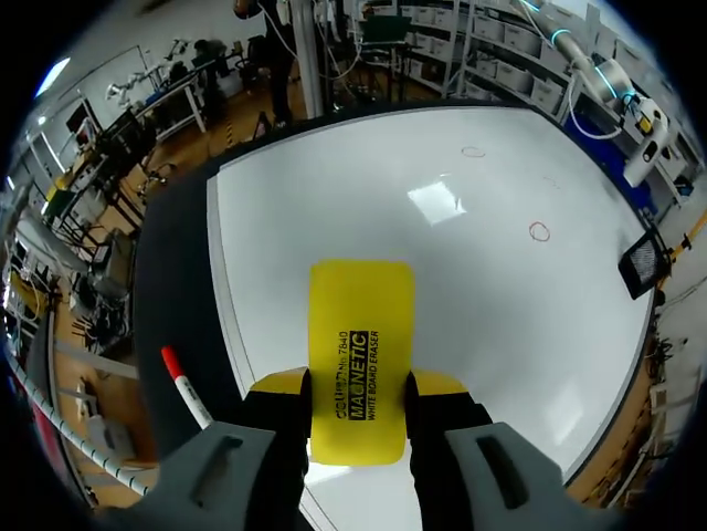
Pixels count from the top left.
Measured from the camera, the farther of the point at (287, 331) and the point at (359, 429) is the point at (287, 331).
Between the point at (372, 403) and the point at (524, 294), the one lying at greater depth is the point at (524, 294).
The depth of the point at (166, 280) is 0.210 metres.
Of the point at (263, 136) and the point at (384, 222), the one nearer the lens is the point at (384, 222).
